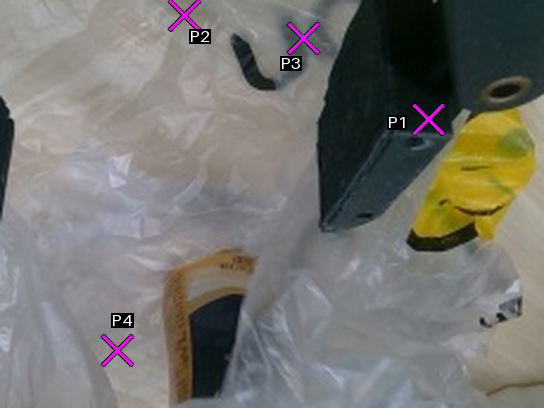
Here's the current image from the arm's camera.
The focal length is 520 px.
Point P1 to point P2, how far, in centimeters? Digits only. 13.4
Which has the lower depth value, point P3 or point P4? point P3
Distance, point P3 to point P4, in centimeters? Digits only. 20.1
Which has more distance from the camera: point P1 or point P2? point P2
